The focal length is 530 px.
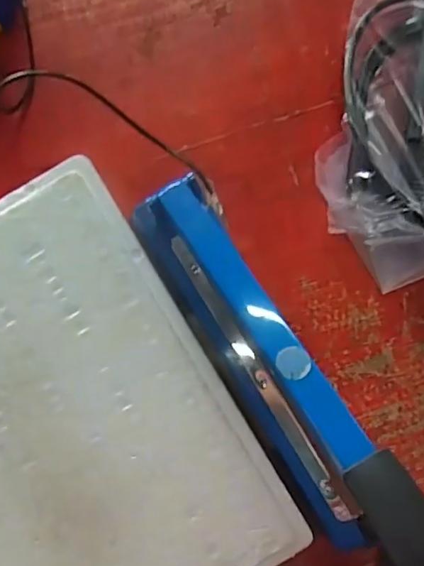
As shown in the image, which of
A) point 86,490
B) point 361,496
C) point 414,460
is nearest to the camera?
point 361,496

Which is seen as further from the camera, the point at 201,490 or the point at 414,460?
the point at 414,460

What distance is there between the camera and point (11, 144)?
0.562 metres

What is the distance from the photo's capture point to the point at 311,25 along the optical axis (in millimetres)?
612

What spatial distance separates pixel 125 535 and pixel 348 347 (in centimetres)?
30.1

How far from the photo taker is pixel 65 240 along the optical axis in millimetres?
495

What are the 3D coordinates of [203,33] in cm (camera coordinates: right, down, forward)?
(-1.0, -25.6, 60.3)

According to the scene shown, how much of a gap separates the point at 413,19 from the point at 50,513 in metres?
0.604

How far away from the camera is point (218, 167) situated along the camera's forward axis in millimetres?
576

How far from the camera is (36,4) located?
585 millimetres

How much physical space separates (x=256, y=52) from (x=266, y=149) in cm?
10.5

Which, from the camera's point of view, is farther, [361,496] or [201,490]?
[201,490]

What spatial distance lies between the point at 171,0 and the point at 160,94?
0.096m

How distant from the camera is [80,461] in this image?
18.35 inches

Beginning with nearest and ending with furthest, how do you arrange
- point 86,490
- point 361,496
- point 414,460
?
point 361,496 → point 86,490 → point 414,460

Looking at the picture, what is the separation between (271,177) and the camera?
58.6 cm

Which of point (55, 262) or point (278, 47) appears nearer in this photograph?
point (55, 262)

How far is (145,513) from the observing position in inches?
18.47

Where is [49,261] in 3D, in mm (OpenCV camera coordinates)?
(-151, -16, 492)

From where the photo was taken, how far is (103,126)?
55.6cm

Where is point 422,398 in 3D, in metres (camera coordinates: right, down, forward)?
(0.229, 0.129, 0.572)

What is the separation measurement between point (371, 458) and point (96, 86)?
1.489ft

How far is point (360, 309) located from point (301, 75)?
0.836ft
